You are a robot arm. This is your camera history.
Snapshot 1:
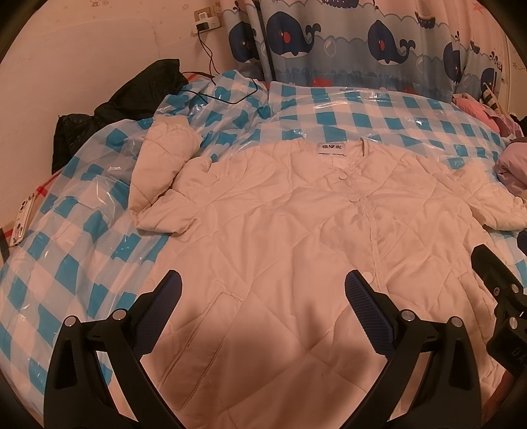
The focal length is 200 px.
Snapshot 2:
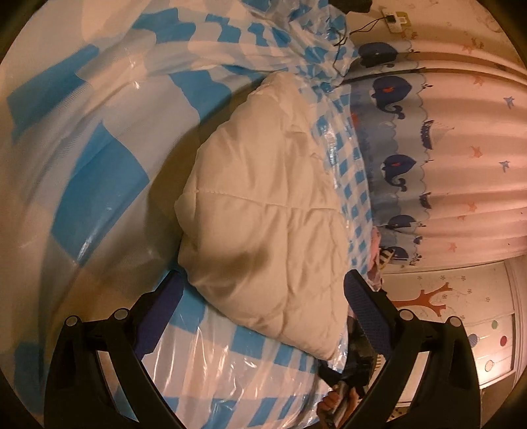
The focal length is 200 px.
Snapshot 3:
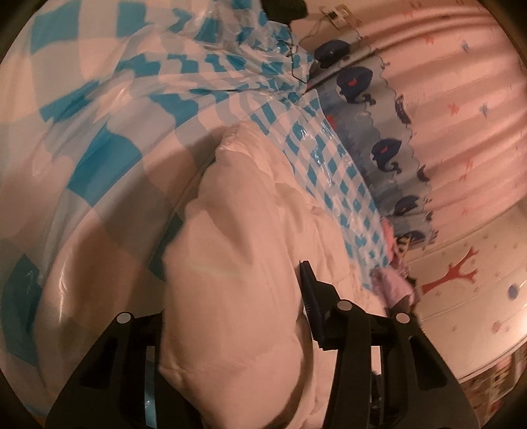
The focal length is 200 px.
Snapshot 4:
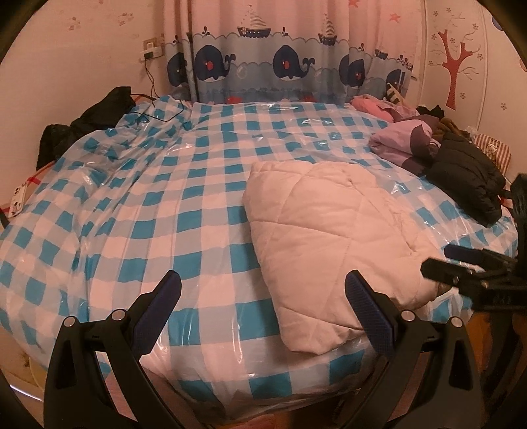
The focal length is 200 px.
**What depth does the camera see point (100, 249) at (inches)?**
12.5 in

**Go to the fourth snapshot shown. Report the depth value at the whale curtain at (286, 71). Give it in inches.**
38.3 in

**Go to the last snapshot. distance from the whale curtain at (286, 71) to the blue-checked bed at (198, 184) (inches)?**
37.1 in

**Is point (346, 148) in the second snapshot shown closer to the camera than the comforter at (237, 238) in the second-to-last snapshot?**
no

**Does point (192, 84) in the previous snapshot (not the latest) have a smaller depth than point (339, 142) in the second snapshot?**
yes

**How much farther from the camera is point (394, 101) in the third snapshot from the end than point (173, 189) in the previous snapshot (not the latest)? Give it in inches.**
23.4 in

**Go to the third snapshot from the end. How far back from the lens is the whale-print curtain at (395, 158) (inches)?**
36.4 in

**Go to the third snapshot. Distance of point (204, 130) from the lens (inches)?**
8.0 in

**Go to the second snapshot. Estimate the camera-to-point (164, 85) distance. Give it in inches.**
3.8 in

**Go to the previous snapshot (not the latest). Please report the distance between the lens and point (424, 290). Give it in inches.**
49.2 in

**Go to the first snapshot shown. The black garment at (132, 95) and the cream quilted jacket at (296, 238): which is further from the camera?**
the black garment

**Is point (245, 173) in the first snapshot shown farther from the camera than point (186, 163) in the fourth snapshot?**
no

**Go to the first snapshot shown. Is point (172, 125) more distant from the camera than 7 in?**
yes

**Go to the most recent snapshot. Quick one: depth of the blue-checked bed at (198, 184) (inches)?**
20.3 in

